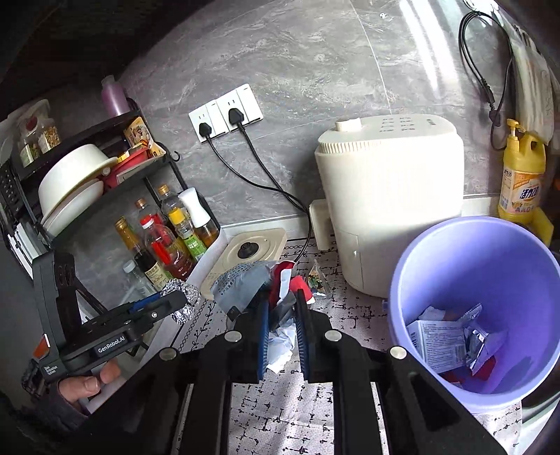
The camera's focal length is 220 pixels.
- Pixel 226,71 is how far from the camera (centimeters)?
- About 35cm.
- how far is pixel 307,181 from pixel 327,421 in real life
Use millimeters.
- About 460mm.
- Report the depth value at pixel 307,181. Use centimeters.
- About 48cm.
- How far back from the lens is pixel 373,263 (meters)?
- About 0.28m.
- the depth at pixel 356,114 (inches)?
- About 14in.
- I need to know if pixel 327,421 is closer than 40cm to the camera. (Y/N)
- Y.
